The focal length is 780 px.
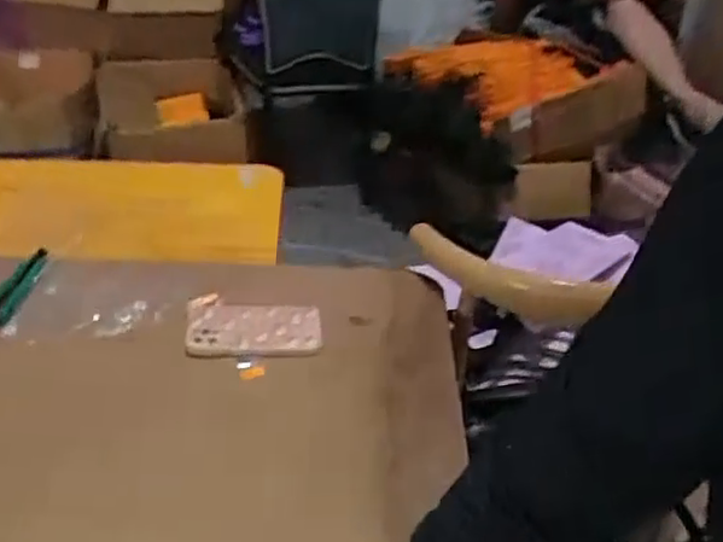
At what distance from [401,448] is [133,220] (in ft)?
1.794

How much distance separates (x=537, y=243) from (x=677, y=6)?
1123 millimetres

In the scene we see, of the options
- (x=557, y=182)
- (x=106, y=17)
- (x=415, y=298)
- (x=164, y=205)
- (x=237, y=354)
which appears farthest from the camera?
(x=106, y=17)

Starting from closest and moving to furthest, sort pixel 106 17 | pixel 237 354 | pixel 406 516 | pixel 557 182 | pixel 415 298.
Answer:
1. pixel 406 516
2. pixel 237 354
3. pixel 415 298
4. pixel 557 182
5. pixel 106 17

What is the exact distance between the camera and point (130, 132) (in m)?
1.805

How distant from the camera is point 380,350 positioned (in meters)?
0.959

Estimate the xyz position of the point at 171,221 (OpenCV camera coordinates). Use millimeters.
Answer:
(-281, -73, 1142)

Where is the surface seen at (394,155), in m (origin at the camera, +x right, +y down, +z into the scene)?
(0.081, -0.290, 1.967)

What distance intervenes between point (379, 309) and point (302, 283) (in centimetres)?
10.2

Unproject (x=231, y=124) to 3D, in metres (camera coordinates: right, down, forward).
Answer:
(-0.339, -0.379, 2.014)

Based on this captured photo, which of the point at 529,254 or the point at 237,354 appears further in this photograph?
the point at 529,254

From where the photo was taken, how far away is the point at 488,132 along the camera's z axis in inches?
71.89

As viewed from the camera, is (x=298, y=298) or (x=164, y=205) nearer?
(x=298, y=298)

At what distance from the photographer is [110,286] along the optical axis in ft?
3.159

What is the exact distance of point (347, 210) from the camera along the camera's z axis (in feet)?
6.864

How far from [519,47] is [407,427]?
50.68 inches

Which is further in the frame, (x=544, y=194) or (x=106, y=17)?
(x=106, y=17)

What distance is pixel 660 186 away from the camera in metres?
2.176

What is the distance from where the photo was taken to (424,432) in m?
0.841

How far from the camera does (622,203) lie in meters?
2.131

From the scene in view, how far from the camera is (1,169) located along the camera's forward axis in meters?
1.102

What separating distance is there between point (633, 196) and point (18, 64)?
165.3 centimetres

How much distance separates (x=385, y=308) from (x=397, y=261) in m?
1.121
